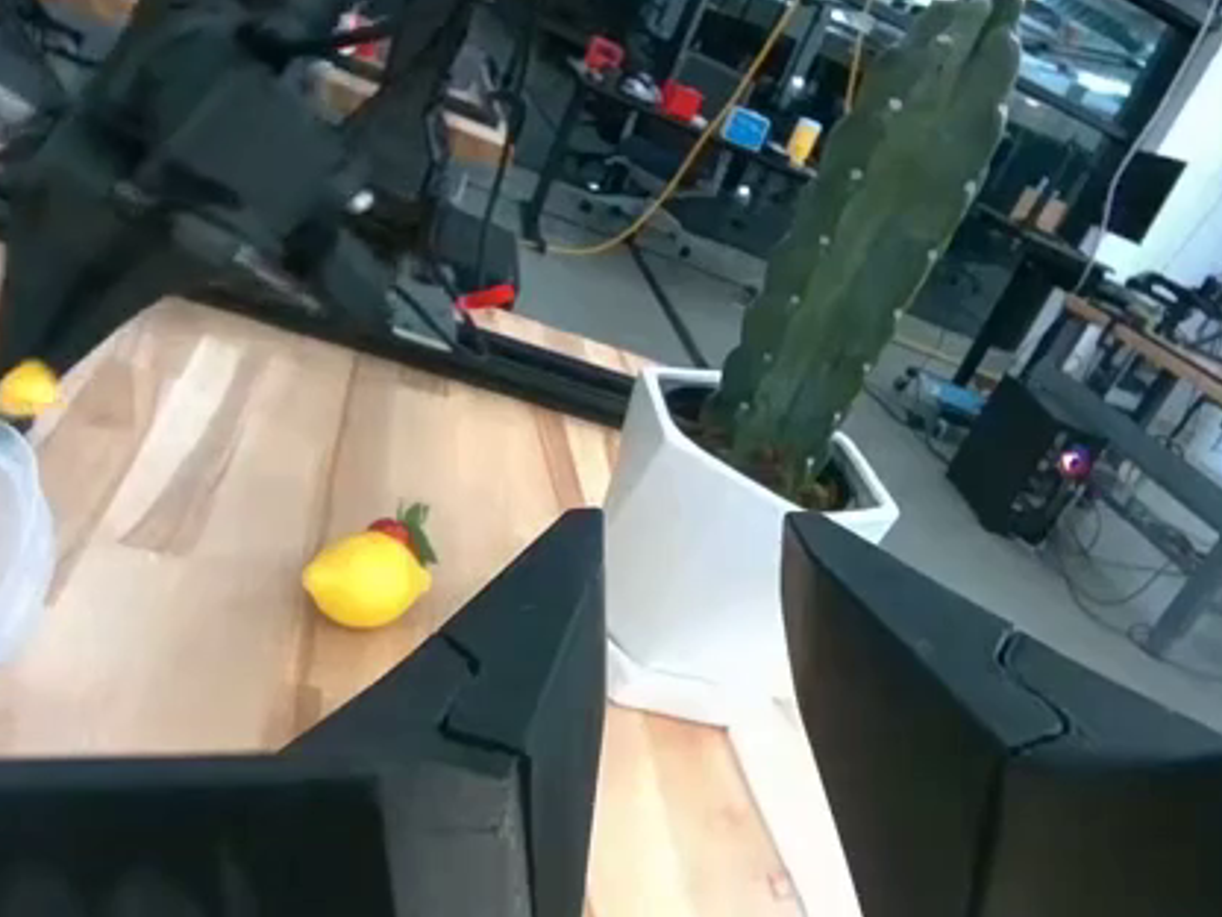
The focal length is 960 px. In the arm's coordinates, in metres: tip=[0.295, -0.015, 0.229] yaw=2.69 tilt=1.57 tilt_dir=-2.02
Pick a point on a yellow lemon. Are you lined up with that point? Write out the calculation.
Yellow lemon: pixel (368, 580)
Spot straight below the gripper: below the image
Offset right in the image ≈ -0.047 m
Offset up in the image ≈ 0.276 m
Image right, in the arm's axes = (cos(yaw), sin(yaw)) = (cos(2.69), sin(2.69)) = (-0.900, 0.436)
Image up, in the arm's axes = (-sin(yaw), cos(yaw)) = (-0.436, -0.900)
Move = offset right × image right + offset up × image up = -0.047 × (-0.900, 0.436) + 0.276 × (-0.436, -0.900) = (-0.078, -0.269) m
Goal = tip + move = (0.295, -0.015) + (-0.078, -0.269) = (0.217, -0.284) m
Distance to move = √((-0.078)² + (-0.269)²) = 0.280 m
Lined up (within 0.02 m)? 0.280 ≥ 0.02, so no
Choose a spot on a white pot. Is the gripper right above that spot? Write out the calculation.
White pot: pixel (694, 518)
Spot straight below the gripper: below the image
Offset right in the image ≈ 0.079 m
Offset up in the image ≈ 0.294 m
Image right, in the arm's axes = (cos(yaw), sin(yaw)) = (cos(2.69), sin(2.69)) = (-0.900, 0.436)
Image up, in the arm's axes = (-sin(yaw), cos(yaw)) = (-0.436, -0.900)
Move = offset right × image right + offset up × image up = 0.079 × (-0.900, 0.436) + 0.294 × (-0.436, -0.900) = (-0.199, -0.230) m
Goal = tip + move = (0.295, -0.015) + (-0.199, -0.230) = (0.096, -0.245) m
Distance to move = √((-0.199)² + (-0.230)²) = 0.304 m
Lined up (within 0.02 m)? 0.304 ≥ 0.02, so no
